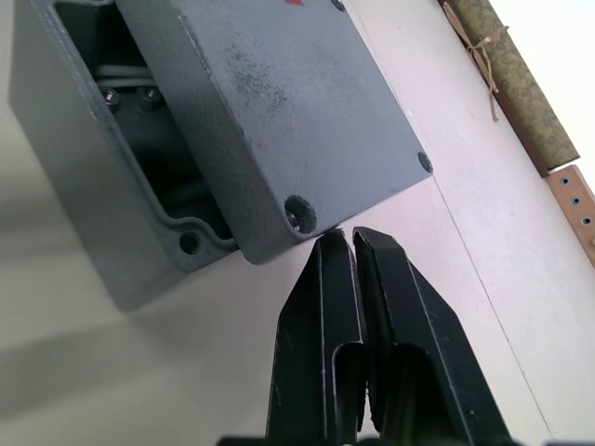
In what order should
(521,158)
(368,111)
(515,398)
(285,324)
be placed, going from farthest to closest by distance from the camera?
(521,158)
(515,398)
(368,111)
(285,324)

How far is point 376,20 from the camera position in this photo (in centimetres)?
28.6

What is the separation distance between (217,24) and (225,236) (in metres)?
0.048

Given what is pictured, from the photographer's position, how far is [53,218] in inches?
3.63

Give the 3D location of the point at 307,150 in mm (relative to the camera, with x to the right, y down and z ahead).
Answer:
(2, -16, 85)

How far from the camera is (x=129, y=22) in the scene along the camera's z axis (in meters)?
0.079

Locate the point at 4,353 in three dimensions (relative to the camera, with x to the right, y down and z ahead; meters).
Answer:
(-0.061, 0.027, 0.074)

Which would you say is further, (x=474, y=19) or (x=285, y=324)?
(x=474, y=19)

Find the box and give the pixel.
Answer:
(85,185)

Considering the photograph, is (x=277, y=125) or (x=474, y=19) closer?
(x=277, y=125)

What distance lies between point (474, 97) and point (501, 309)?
10.17 inches

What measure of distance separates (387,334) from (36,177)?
0.094m

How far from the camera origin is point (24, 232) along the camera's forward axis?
87 mm

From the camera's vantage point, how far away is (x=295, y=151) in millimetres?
82

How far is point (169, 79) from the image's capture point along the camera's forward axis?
78mm

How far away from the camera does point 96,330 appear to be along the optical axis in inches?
3.46

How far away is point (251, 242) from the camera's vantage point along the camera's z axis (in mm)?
77

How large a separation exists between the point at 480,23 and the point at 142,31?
510 millimetres
